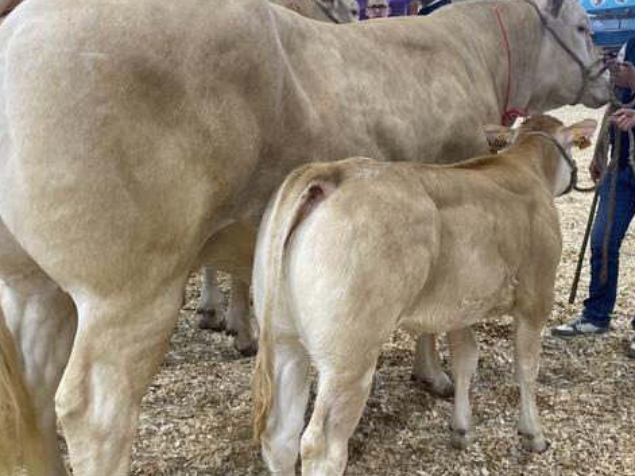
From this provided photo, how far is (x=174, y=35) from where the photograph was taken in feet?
6.22

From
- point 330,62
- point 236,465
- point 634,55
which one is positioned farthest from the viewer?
point 634,55

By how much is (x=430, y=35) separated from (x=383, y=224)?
1.37 m

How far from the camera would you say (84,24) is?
1.79 m

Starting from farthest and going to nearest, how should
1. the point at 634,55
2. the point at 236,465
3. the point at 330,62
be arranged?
1. the point at 634,55
2. the point at 236,465
3. the point at 330,62

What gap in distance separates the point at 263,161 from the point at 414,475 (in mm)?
1504

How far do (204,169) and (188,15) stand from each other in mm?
451

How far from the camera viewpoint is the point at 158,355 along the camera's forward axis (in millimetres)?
2081

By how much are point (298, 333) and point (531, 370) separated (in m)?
1.25

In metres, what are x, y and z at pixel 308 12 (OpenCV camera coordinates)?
(-0.07, -1.64, 4.72)

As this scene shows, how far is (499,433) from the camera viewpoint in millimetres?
3053

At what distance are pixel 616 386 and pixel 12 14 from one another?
10.8 feet

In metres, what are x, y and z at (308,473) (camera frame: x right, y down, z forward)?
(-0.03, 0.74, 2.11)

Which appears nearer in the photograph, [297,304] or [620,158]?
[297,304]

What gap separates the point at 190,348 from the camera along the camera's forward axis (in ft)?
13.8

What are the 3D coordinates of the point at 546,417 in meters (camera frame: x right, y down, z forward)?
(1.13, 0.88, 3.18)

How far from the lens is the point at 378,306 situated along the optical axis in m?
2.07

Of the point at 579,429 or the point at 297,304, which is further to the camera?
the point at 579,429

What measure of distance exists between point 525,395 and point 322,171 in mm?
1548

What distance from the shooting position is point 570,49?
3673 millimetres

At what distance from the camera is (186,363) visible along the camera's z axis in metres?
3.99

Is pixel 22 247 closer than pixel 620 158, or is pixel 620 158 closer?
pixel 22 247

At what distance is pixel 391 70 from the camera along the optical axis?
2.69 meters
